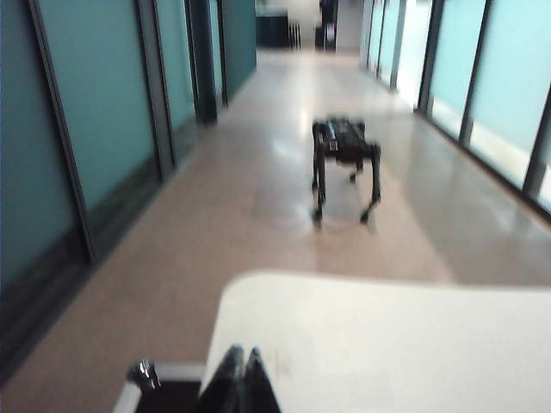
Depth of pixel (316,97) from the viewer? 378.1 cm
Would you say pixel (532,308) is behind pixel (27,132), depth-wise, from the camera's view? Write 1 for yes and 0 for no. 0
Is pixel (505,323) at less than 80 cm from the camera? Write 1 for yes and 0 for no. 1
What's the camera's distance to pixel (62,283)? 124.3 cm
